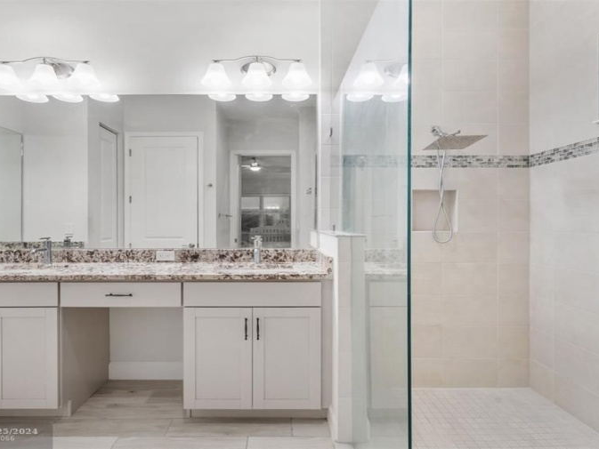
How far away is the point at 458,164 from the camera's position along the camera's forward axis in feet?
8.23

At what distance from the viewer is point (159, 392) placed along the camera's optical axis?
7.56 ft

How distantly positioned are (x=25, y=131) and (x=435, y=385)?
3040 millimetres

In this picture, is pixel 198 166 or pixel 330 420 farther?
pixel 198 166

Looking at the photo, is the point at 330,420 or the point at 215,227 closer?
the point at 330,420

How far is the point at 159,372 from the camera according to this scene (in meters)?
2.48

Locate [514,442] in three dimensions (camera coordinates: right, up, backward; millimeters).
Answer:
(1016, -1035, -1910)

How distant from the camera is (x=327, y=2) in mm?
2160

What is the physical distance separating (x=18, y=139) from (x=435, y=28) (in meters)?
2.71

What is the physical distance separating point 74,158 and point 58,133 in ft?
0.62

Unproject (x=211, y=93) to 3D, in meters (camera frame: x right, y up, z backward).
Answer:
(-0.56, 0.83, -2.42)

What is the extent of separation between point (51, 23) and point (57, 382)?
2.14 metres

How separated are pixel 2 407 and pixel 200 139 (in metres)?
1.77

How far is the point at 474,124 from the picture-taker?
8.26 feet

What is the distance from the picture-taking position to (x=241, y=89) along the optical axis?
243cm

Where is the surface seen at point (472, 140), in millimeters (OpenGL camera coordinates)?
(923, 451, -2152)

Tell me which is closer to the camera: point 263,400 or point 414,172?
point 263,400

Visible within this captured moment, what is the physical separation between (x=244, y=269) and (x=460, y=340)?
147 centimetres

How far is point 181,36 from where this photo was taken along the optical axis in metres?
2.41

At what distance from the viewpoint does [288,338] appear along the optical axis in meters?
1.95

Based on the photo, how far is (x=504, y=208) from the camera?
2.52m
